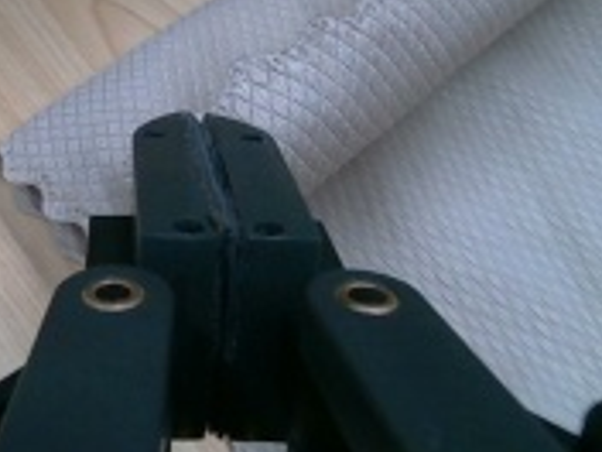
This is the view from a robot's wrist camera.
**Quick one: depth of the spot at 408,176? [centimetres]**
16.8

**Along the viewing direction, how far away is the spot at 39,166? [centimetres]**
14.0

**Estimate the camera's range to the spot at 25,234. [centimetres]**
14.3

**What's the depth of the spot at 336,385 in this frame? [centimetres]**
6.8

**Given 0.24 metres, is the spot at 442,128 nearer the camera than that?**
Yes.

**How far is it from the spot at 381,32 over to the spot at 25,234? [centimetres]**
8.3

